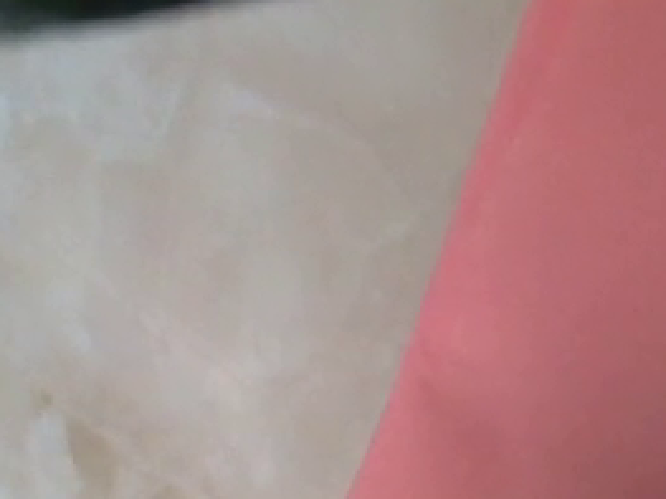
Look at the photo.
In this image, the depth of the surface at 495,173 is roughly 0.09 m.
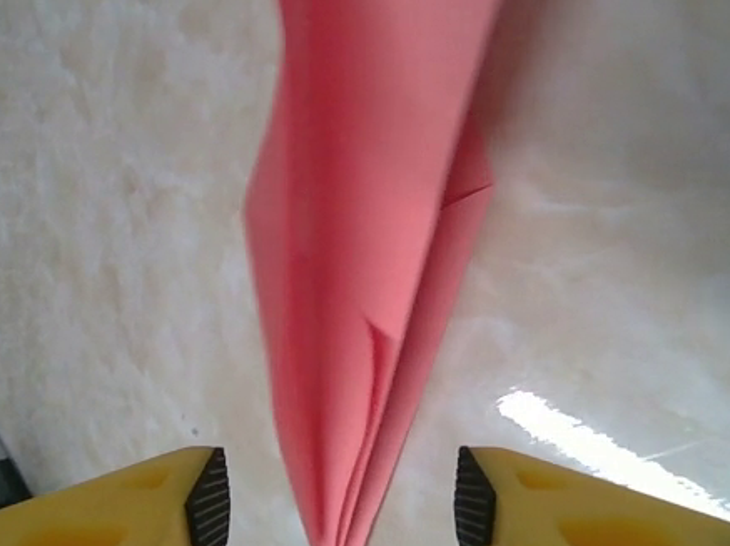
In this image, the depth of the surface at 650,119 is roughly 0.12 m.
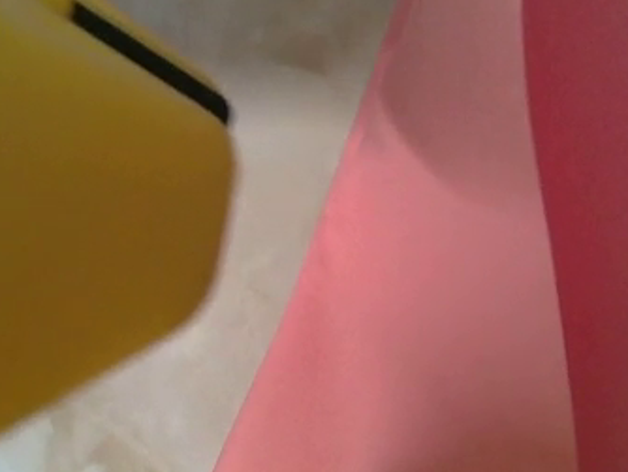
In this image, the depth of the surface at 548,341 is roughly 0.08 m.
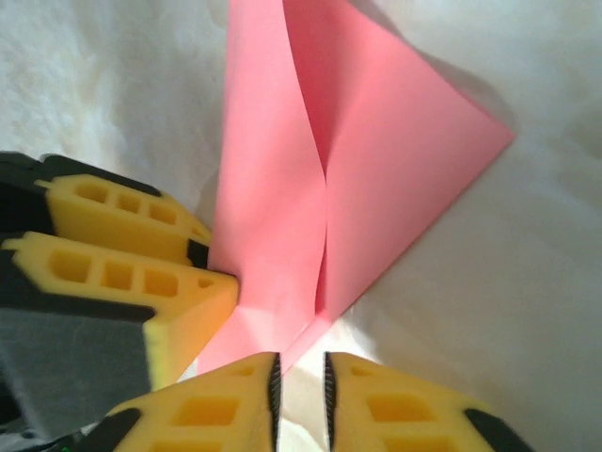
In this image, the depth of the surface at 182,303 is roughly 0.10 m.
